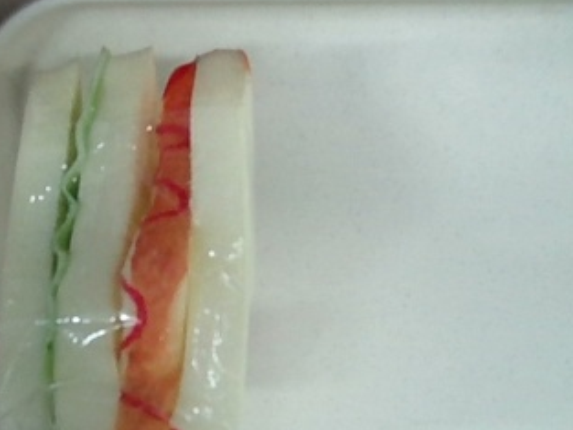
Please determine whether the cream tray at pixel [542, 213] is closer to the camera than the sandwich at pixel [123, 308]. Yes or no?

no

